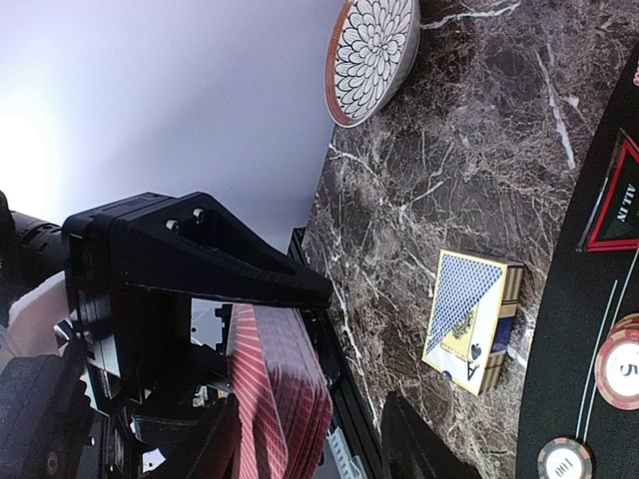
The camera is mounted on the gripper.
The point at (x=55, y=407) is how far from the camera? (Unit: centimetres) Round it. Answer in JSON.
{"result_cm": 7}
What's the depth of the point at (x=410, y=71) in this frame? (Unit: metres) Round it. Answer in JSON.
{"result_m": 0.31}
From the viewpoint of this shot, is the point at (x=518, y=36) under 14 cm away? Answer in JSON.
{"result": false}
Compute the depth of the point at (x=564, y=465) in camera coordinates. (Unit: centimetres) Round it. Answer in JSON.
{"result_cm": 13}
